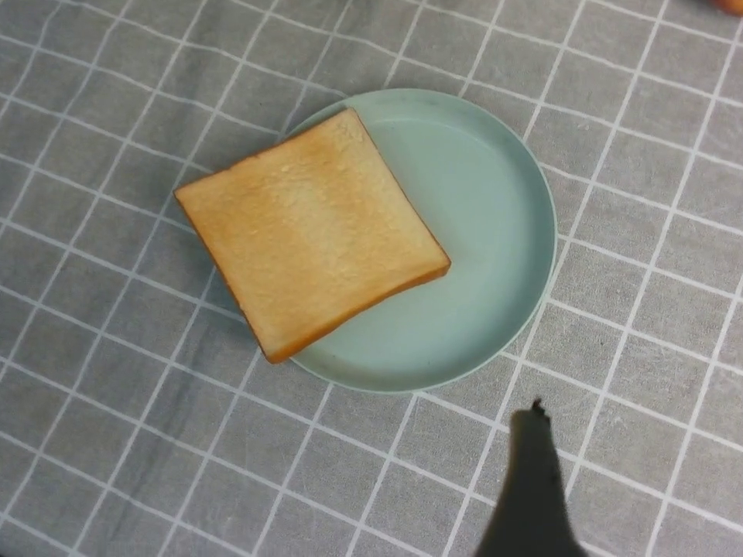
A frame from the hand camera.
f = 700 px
Question: Does the slice at pixel (319, 240) surpass 270 millimeters in width?
Answer: nope

Question: Checking: how far is the plate at pixel (426, 337) from my camera right now?
Answer: 408 millimeters

Question: What depth does the camera see the slice at pixel (319, 240) at?
Answer: 397 millimeters

